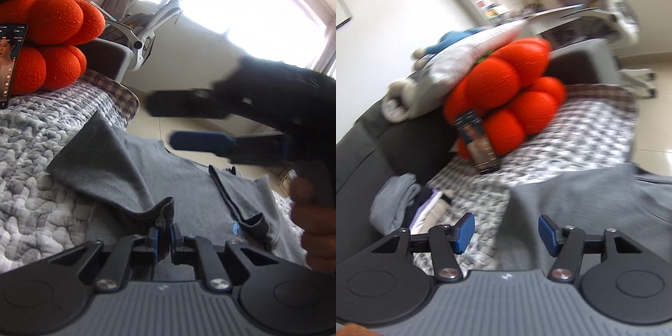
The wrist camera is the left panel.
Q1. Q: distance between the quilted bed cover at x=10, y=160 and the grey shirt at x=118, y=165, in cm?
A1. About 13.6 cm, straight-line.

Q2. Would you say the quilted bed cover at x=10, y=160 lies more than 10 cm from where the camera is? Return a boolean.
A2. true

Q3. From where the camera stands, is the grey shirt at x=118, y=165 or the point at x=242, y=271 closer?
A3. The point at x=242, y=271 is closest.

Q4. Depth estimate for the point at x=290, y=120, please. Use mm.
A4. About 87 mm.

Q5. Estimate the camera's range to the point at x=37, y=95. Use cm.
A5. The depth is 31.2 cm.

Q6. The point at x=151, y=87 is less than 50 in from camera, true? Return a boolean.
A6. false

